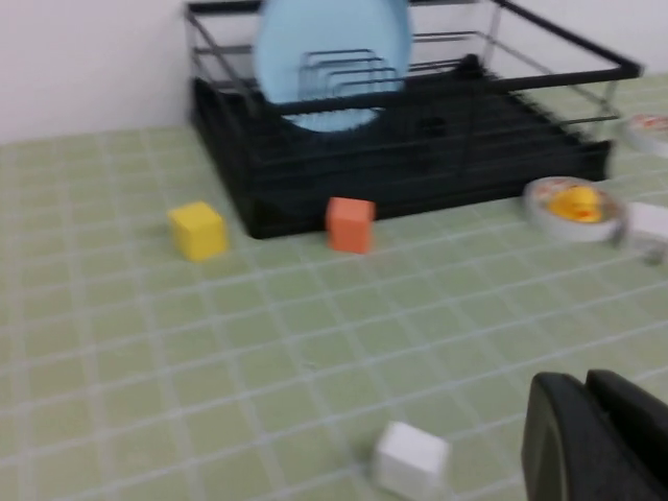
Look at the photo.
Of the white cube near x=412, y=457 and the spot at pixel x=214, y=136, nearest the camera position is the white cube near x=412, y=457.
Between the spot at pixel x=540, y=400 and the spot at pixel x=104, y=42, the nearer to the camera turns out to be the spot at pixel x=540, y=400.
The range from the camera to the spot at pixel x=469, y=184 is 648 millimetres.
